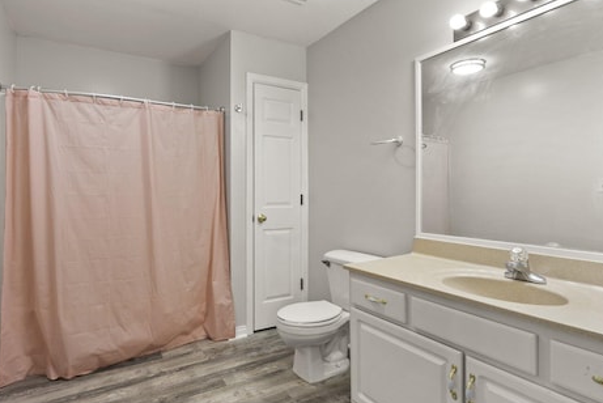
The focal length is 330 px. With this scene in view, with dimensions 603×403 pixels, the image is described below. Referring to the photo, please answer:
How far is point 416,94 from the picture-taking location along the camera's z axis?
1.99m

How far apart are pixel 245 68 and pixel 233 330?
2.10 metres

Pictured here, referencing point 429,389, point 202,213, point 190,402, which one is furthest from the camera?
point 202,213

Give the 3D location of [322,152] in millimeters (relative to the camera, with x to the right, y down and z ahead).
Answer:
(162, -416, 2775)

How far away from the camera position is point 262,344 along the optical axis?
8.51ft

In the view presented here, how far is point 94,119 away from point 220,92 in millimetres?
1019

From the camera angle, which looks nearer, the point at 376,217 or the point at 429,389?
the point at 429,389

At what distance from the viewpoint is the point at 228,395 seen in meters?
1.95

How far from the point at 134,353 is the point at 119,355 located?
0.32 feet

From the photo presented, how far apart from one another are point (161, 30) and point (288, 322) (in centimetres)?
235

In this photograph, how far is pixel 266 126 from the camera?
273 centimetres

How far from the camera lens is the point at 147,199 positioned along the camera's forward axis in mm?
2420

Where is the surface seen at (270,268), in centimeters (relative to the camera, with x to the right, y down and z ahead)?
(-28, 56, 282)

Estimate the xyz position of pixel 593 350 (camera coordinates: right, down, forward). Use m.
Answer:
(0.79, 0.40, 1.00)

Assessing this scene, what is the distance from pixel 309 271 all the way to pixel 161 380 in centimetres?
140

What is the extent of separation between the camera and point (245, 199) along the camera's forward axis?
106 inches

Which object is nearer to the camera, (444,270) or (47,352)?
(444,270)

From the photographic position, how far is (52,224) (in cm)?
208

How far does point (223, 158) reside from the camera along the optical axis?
272cm

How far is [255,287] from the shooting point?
2750 millimetres

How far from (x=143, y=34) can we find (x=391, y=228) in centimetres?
243

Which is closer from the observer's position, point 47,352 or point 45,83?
point 47,352

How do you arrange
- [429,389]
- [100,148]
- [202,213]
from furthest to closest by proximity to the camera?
[202,213] > [100,148] > [429,389]
